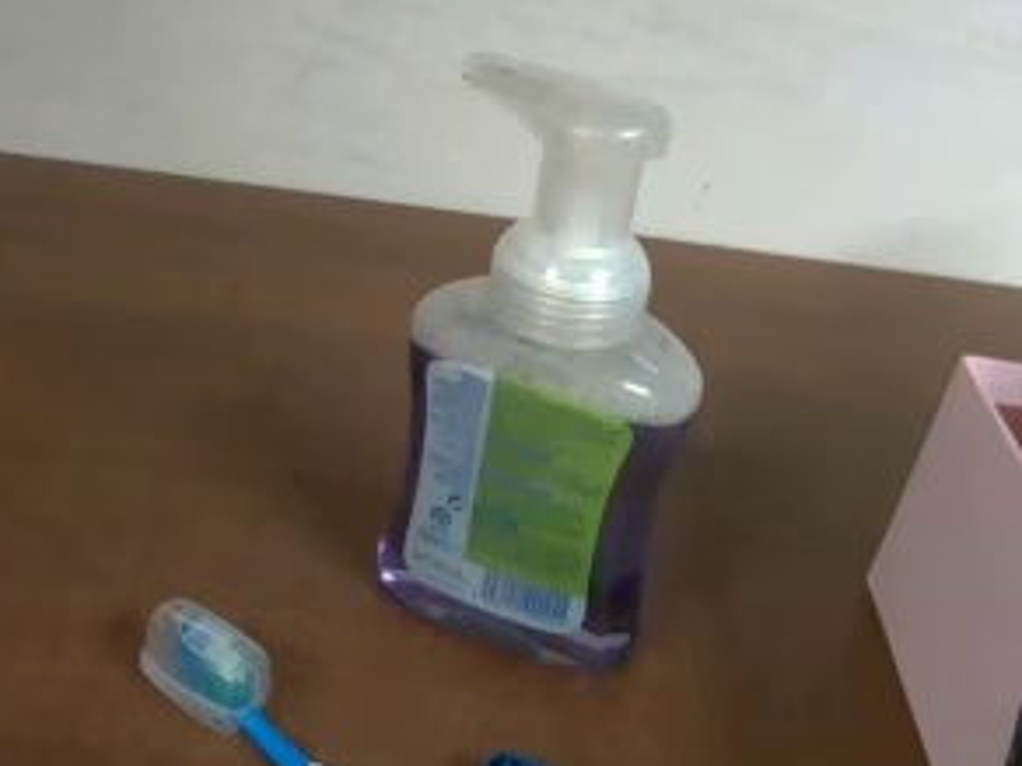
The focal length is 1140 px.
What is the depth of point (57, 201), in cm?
57.3
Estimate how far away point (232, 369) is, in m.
0.461
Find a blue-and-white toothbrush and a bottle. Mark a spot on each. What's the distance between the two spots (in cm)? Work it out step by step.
Blue-and-white toothbrush: pixel (208, 673), depth ≈ 29.8 cm
Bottle: pixel (558, 383), depth ≈ 29.0 cm
Gap in the image plane ≈ 11.9 cm
Depth gap = 29.8 − 29.0 = 0.8 cm
Distance = √(gap in the image plane² + depth gap²) = √(11.9² + 0.8²) = 11.9 cm
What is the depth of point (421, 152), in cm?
61.7
